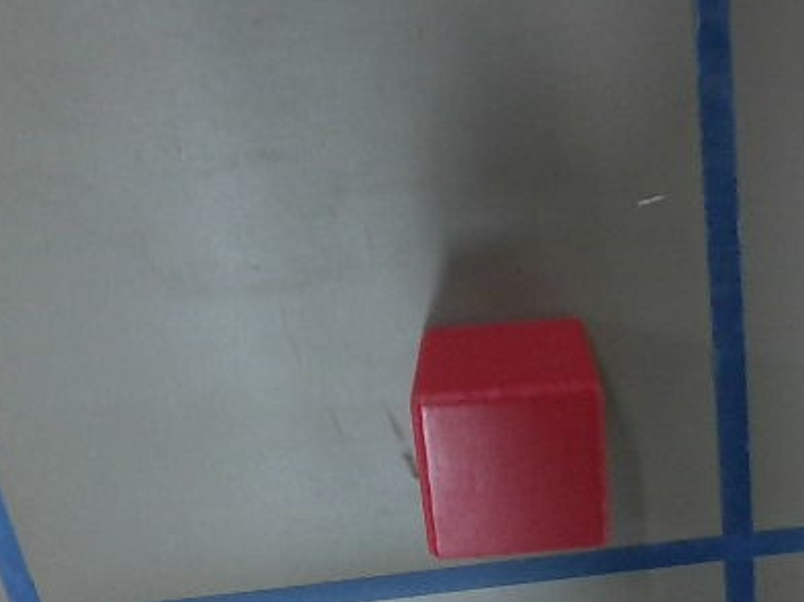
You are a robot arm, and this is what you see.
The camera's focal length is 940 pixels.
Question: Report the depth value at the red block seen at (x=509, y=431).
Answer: 24.7 cm.

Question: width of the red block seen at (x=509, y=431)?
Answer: 4.9 cm.

